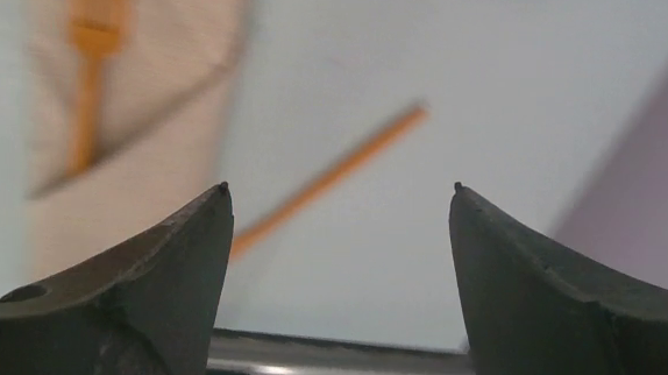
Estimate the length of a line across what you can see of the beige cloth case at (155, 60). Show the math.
Actual span ≈ 8.8 cm
Edges: (31, 66), (237, 57)
Span in the image = √((237 - 31)² + (66 - 57)²) = 206 px
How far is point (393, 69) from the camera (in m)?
0.276
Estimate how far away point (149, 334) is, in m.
0.084
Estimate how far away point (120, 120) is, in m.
0.235
